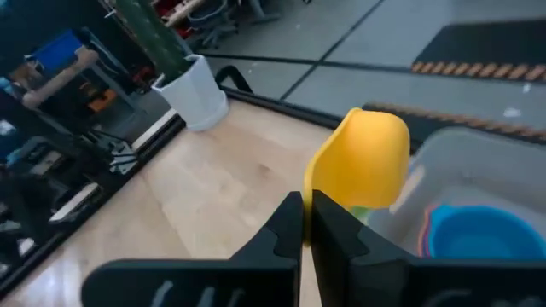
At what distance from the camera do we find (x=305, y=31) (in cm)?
279.9

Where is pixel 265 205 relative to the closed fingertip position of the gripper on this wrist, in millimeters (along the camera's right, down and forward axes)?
(-23, 60, 312)

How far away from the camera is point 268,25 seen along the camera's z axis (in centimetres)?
346.6

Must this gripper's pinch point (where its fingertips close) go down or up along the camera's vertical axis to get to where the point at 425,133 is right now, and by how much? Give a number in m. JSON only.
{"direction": "up", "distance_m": 0.046}

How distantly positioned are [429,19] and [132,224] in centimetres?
224.1

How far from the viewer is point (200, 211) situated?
48.8 centimetres

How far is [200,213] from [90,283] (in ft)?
1.533

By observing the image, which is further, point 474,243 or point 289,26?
point 289,26

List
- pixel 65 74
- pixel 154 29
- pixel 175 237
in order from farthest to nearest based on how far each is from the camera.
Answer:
pixel 65 74
pixel 154 29
pixel 175 237

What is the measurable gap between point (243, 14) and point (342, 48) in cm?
233.0

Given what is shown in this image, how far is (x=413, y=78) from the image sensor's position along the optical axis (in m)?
1.622

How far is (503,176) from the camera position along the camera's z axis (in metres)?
0.243

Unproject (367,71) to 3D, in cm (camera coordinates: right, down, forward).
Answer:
(63.9, -57.2, 188.7)

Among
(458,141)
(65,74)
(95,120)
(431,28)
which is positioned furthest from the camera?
(95,120)

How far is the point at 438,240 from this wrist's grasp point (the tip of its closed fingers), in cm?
17.2

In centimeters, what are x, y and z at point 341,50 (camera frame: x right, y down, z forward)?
(54.6, -83.9, 222.3)

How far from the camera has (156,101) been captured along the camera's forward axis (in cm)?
326.2

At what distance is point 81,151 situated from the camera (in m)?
0.627

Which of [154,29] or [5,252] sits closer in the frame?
[5,252]

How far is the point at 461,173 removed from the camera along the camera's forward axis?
27.3 cm

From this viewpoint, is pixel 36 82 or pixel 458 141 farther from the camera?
pixel 36 82

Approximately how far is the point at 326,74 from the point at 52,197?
200.5 cm

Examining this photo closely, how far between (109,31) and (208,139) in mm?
3778

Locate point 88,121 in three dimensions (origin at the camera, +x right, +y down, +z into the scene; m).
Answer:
(-2.270, -0.404, 3.345)

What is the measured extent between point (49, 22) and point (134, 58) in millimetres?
935

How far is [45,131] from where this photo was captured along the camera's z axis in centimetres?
59.7

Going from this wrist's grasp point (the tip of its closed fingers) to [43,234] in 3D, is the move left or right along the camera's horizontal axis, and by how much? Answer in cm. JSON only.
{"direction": "left", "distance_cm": 27.0}
